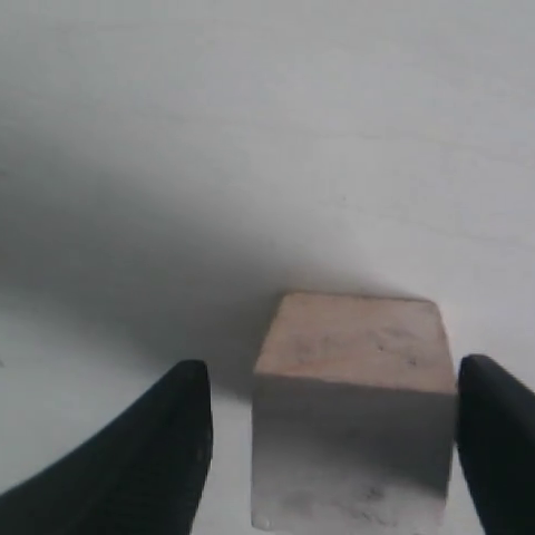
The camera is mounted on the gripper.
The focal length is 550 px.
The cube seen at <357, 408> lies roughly 1.6 cm from the fingertips.
